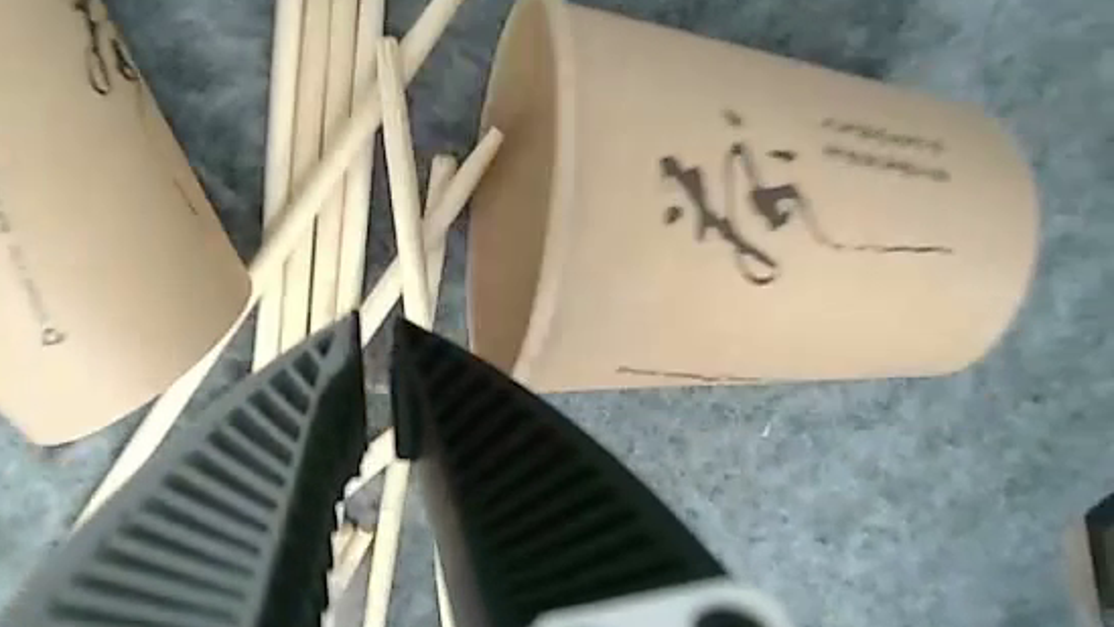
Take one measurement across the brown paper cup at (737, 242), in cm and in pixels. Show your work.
Real span ≈ 10.2 cm
Edge pixels: (492, 172), (1008, 321)
Span in the image = √((1008 − 492)² + (321 − 172)²) = 537 px
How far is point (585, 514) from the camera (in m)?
0.09
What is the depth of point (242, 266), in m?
0.19
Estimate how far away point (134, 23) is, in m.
0.19
